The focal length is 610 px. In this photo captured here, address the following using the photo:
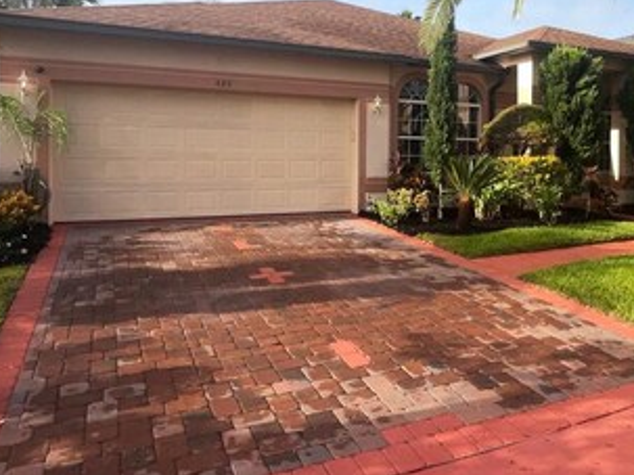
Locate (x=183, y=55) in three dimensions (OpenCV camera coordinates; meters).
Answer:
(-2.40, -3.38, 11.17)

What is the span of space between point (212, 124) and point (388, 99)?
12.0ft

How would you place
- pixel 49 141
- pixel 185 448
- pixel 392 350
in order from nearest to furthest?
pixel 185 448 < pixel 392 350 < pixel 49 141

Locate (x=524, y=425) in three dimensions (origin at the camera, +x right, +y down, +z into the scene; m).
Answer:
(1.31, 1.15, 3.86)

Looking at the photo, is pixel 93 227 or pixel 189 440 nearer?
pixel 189 440

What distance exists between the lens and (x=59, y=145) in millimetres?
10812

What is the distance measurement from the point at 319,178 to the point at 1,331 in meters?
7.47

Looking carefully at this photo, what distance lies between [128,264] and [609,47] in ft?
40.3

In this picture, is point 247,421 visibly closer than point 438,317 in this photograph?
Yes

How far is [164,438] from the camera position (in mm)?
3898

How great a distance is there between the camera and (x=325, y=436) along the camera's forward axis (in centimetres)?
383

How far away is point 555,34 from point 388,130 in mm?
5394

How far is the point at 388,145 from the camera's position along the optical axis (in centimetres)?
1268

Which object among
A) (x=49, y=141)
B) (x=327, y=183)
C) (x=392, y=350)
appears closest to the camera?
(x=392, y=350)

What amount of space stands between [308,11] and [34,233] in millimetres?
8975

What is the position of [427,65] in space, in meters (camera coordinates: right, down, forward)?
(2.40, -3.69, 12.41)

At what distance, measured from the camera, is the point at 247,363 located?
501 cm

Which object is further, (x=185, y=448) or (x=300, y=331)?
(x=300, y=331)

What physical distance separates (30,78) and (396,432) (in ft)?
30.6

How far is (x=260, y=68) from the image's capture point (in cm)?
1161

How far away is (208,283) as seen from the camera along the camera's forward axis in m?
7.40

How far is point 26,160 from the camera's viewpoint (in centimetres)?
1068

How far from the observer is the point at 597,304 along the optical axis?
616 centimetres
